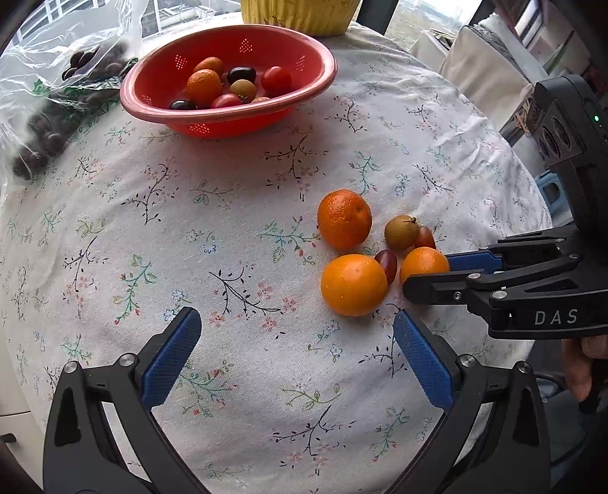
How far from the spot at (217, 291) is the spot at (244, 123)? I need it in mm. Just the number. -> 122
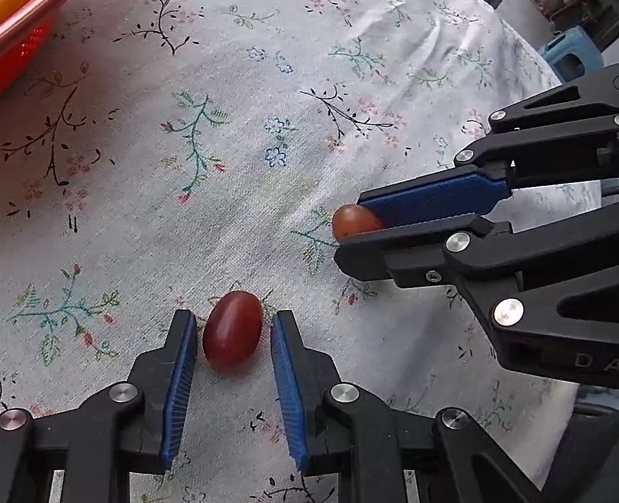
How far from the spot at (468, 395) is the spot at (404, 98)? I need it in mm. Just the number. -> 165
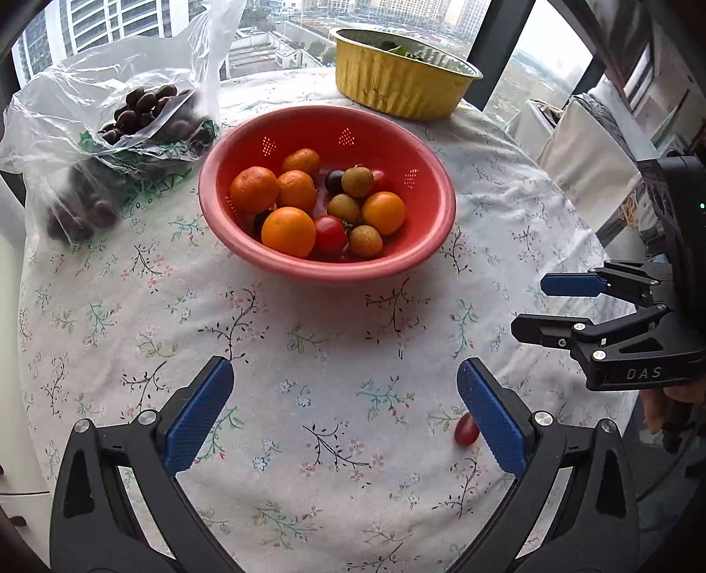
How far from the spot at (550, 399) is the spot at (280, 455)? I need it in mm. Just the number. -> 239
